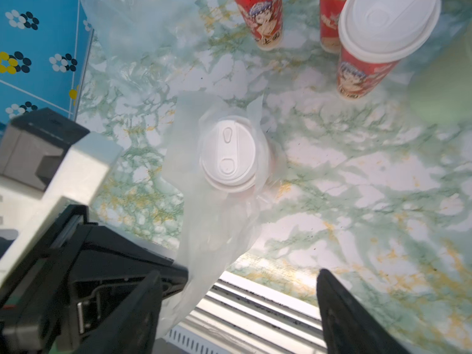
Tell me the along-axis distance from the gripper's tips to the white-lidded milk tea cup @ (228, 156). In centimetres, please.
16.6 centimetres
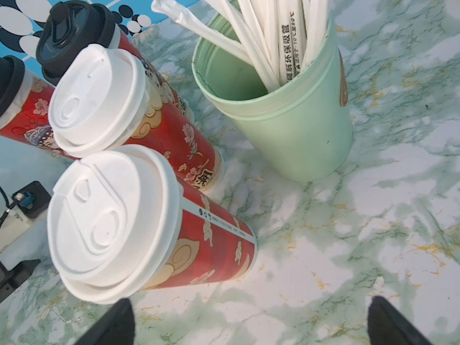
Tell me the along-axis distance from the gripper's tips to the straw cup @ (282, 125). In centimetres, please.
12.9 centimetres
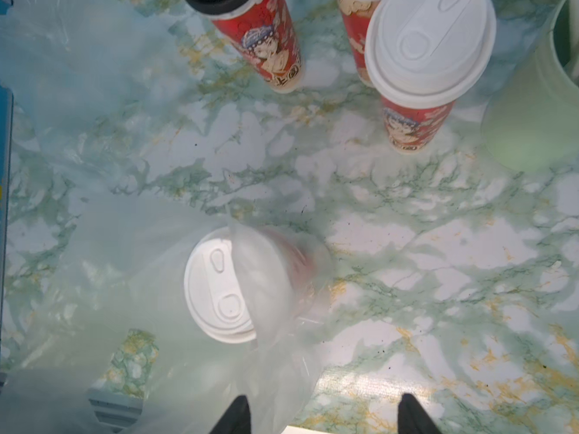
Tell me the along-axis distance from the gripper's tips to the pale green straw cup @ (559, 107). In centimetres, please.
18.2 centimetres
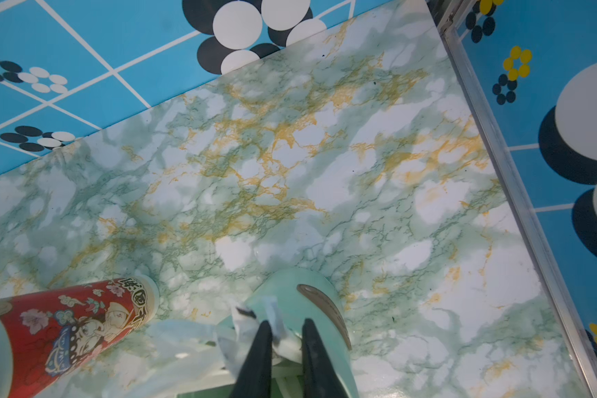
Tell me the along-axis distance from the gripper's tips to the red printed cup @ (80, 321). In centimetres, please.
6.9 centimetres
